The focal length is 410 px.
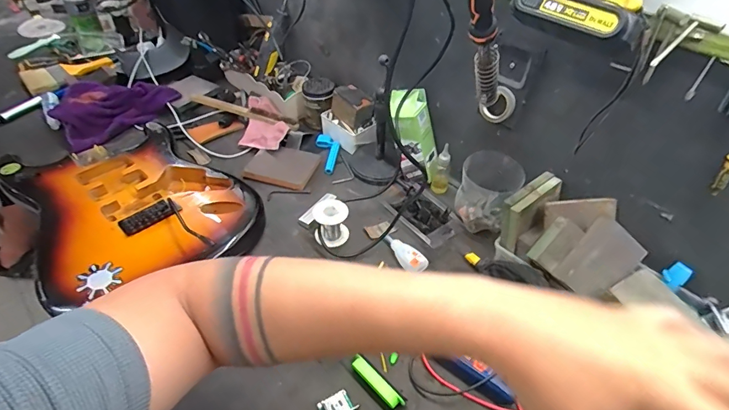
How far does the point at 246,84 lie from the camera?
3.434 feet

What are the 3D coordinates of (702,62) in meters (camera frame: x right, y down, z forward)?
(0.350, -0.147, 0.420)

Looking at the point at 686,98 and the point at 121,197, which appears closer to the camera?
the point at 686,98

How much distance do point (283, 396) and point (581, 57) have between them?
0.553m

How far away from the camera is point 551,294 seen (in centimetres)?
29.0

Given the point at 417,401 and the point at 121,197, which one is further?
the point at 121,197

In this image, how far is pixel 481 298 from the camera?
0.283 meters

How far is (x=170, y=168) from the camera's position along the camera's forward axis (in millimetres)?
720

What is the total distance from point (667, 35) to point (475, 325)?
1.258 ft

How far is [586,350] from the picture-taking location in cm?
24.6

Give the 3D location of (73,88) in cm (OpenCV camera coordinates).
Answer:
(-62.3, -24.9, 88.3)

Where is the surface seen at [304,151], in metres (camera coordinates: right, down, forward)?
(-0.121, -0.106, 0.818)

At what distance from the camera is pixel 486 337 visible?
0.271 metres

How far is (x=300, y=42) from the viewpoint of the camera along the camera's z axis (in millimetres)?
900

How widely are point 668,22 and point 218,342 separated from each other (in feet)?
1.751

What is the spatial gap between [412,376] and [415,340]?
0.772 feet

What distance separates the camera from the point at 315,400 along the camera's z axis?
481mm

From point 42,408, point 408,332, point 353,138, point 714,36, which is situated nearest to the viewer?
point 42,408

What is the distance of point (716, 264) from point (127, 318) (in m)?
0.650

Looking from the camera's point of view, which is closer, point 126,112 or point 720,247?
point 720,247

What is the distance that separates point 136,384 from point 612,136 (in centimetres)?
58.0

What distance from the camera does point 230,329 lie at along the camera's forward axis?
0.331 metres

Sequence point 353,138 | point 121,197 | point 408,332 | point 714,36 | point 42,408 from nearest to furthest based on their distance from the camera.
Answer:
point 42,408, point 408,332, point 714,36, point 121,197, point 353,138
